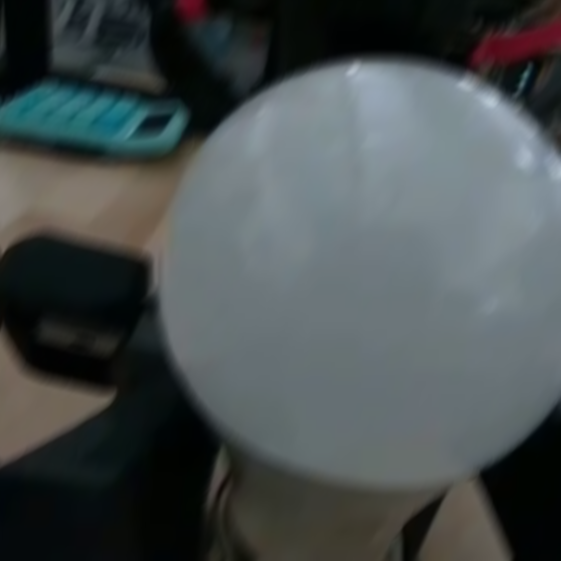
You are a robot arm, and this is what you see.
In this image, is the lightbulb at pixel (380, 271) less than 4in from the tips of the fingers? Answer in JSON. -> {"answer": true}
